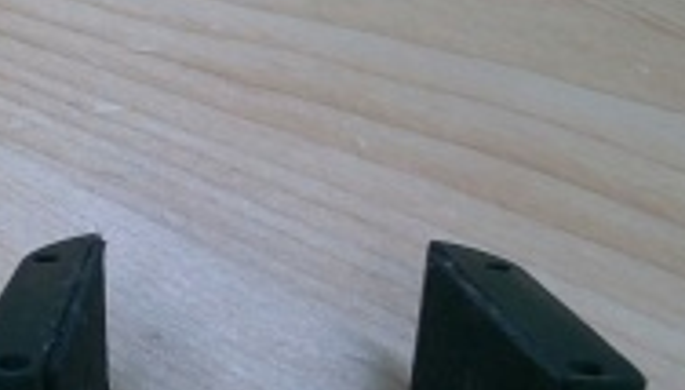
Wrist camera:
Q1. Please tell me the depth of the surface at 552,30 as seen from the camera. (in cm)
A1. Looks like 15.9 cm.

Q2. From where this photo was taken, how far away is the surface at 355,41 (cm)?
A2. I'd say 15.0 cm.

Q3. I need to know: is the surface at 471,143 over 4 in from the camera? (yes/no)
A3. Yes

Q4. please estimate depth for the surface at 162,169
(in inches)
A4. Somewhere near 5.0 in.

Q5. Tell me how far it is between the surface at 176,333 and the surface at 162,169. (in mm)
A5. 29 mm

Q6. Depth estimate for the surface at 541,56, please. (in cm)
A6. That's 15.5 cm.

